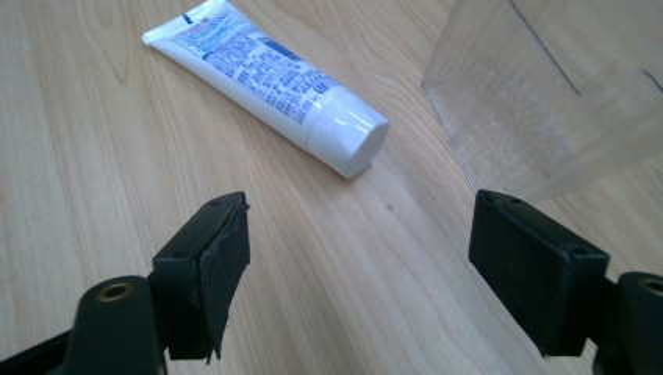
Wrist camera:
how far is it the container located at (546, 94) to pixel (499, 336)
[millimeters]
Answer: 117mm
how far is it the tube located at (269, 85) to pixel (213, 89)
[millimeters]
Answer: 52mm
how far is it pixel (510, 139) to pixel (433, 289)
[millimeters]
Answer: 83mm
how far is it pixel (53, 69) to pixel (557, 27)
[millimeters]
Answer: 267mm
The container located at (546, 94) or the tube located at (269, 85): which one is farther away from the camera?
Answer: The tube
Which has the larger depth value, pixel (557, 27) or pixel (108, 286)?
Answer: Pixel (557, 27)
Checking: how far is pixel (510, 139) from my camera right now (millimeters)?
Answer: 160mm
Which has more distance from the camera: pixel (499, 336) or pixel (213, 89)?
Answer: Pixel (213, 89)
